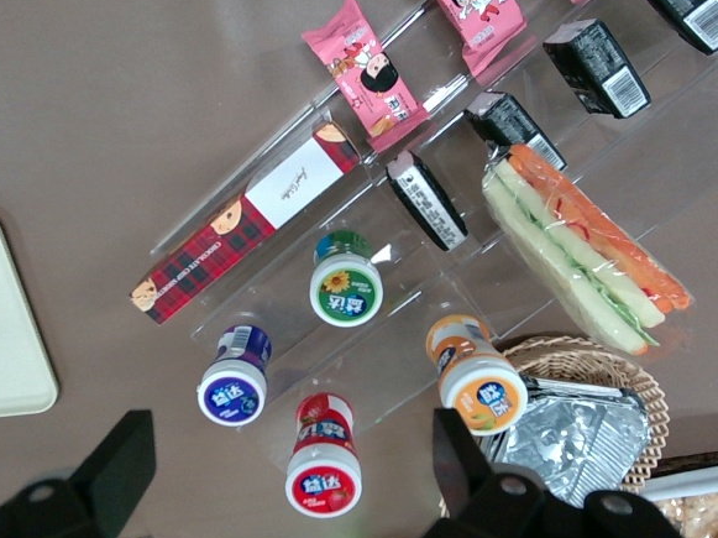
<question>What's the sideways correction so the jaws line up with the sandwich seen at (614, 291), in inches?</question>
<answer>Right 7.1 in.</answer>
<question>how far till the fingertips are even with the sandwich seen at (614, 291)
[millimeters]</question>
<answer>132 mm.</answer>
